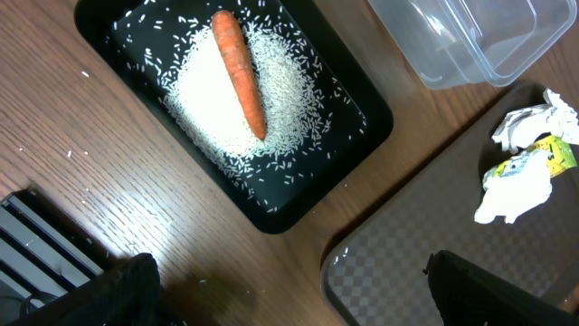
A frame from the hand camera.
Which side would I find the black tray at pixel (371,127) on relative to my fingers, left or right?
right
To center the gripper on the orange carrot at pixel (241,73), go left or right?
left
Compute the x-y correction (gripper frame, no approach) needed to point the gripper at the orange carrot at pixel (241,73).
left by 5.0 centimeters, up by 2.5 centimeters
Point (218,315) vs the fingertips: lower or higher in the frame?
lower
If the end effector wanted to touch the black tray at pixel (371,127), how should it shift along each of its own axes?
right by 9.3 centimeters, down by 4.1 centimeters, forward by 25.7 centimeters
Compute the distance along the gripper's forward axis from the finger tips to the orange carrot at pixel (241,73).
around 22.6 centimeters
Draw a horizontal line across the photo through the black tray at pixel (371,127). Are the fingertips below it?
yes
